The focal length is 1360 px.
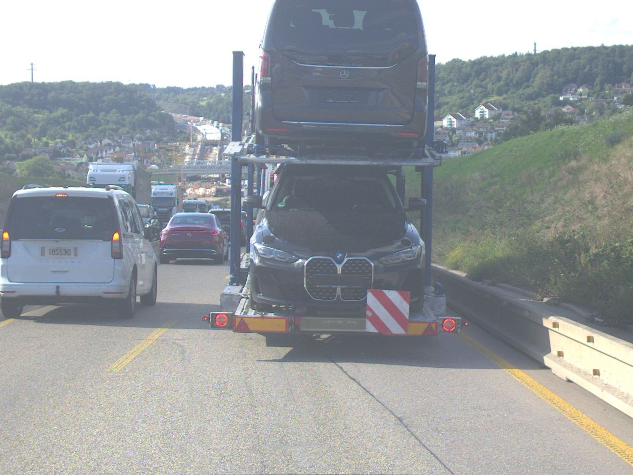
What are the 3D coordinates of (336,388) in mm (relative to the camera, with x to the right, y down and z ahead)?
(167, 1289, 11623)

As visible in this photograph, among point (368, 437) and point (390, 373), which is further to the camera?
point (390, 373)

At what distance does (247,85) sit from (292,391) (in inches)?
246

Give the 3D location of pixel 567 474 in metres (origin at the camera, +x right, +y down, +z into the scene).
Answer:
(1.46, 1.37, 7.88)

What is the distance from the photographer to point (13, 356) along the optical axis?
13.8 m

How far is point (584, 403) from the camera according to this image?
35.5 feet

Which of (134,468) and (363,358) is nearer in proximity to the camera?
(134,468)

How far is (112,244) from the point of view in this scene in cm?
1779

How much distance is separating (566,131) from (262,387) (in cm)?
6586

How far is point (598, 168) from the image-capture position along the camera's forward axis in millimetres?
53704

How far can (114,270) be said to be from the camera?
17.7 m

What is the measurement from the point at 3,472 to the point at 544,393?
5.14m

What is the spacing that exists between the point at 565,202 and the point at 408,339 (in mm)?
39125

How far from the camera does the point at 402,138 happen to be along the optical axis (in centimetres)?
1404

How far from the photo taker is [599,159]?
53.4 metres

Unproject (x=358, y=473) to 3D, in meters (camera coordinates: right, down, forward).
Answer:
(0.25, 1.36, 7.87)

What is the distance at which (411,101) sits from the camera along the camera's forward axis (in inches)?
548

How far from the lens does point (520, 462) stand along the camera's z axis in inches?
325

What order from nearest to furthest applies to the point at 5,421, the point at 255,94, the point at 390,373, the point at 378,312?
the point at 5,421 → the point at 390,373 → the point at 378,312 → the point at 255,94

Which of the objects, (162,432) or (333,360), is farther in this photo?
(333,360)

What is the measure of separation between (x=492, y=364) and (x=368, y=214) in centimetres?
218

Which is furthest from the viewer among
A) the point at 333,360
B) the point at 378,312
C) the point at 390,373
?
the point at 378,312

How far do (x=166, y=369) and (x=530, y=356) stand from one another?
12.8ft
